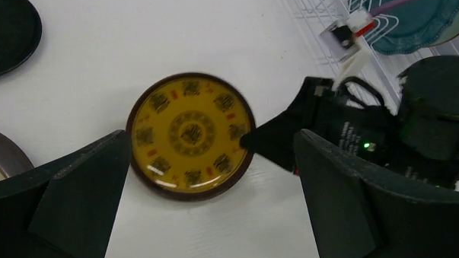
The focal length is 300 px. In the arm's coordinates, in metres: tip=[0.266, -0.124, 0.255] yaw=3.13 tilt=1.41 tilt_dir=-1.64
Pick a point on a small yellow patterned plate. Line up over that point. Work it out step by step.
Small yellow patterned plate: at (187, 122)
Spot straight below the gripper: (151, 212)
Error right in the picture ≈ 0.026 m
Error up in the picture ≈ 0.095 m
Picture right, in the arm's axes = (cos(yaw), sin(yaw)) = (cos(3.13), sin(3.13)) = (-1.000, 0.012)
Picture up, in the arm's axes = (-sin(yaw), cos(yaw)) = (-0.012, -1.000)
Move = error right × picture right + error up × picture up = 0.026 × (-1.000, 0.012) + 0.095 × (-0.012, -1.000) = (-0.027, -0.095) m
New position = tip + move = (0.266, -0.124) + (-0.027, -0.095) = (0.239, -0.219) m
Length of the move = √((-0.027)² + (-0.095)²) = 0.099 m
Already lined up (within 0.02 m)? 0.099 ≥ 0.02, so no
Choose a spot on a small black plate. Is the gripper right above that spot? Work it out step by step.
Small black plate: at (10, 22)
Spot straight below the gripper: (151, 212)
Error right in the picture ≈ -0.205 m
Error up in the picture ≈ 0.215 m
Picture right, in the arm's axes = (cos(yaw), sin(yaw)) = (cos(3.13), sin(3.13)) = (-1.000, 0.012)
Picture up, in the arm's axes = (-sin(yaw), cos(yaw)) = (-0.012, -1.000)
Move = error right × picture right + error up × picture up = -0.205 × (-1.000, 0.012) + 0.215 × (-0.012, -1.000) = (0.202, -0.217) m
New position = tip + move = (0.266, -0.124) + (0.202, -0.217) = (0.468, -0.341) m
Length of the move = √(0.202² + (-0.217)²) = 0.296 m
Lined up (within 0.02 m)? 0.296 ≥ 0.02, so no
